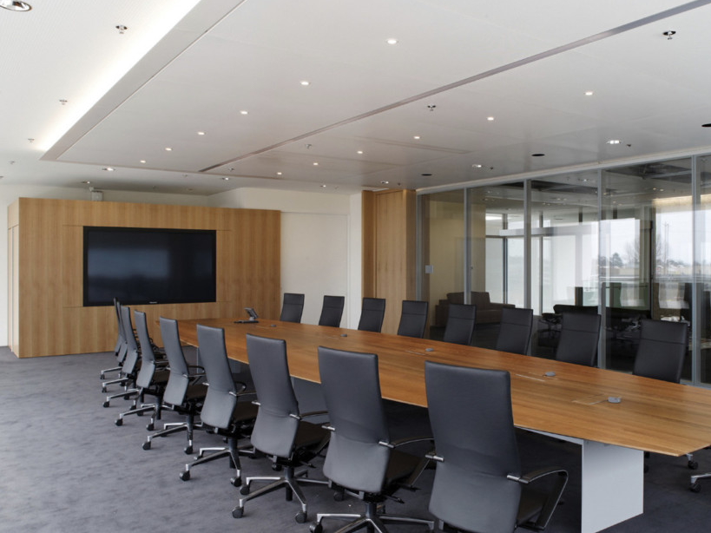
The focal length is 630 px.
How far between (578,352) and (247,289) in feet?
27.3

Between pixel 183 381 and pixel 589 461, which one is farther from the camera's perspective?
pixel 183 381

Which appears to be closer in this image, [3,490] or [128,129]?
[3,490]

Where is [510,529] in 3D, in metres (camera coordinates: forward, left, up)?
(2.48, -0.63, -1.06)

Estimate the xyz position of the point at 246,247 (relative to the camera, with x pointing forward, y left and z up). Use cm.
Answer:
(1248, 205, 36)

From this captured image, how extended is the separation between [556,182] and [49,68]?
6646 mm

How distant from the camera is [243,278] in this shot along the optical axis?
1248cm

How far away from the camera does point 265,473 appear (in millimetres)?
4470

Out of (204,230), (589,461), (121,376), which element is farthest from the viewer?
(204,230)

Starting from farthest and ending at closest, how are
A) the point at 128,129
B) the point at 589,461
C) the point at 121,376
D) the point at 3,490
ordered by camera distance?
the point at 121,376 > the point at 128,129 > the point at 3,490 > the point at 589,461

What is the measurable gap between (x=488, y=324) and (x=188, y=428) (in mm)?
6515

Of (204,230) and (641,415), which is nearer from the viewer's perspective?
(641,415)

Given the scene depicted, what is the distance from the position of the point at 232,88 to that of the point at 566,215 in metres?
5.55

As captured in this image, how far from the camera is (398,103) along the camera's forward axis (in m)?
5.44

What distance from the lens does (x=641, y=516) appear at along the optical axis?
3.49 m

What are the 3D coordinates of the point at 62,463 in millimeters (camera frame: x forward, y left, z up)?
(4899, 2126, -1447)

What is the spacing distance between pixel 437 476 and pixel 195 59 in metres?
3.19

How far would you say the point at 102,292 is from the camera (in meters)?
11.4

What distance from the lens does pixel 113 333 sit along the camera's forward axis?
11406mm

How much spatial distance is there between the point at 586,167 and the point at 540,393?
5.67 m

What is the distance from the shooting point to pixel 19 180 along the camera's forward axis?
38.1ft

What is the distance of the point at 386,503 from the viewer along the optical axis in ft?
12.5

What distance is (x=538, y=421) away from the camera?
292 centimetres
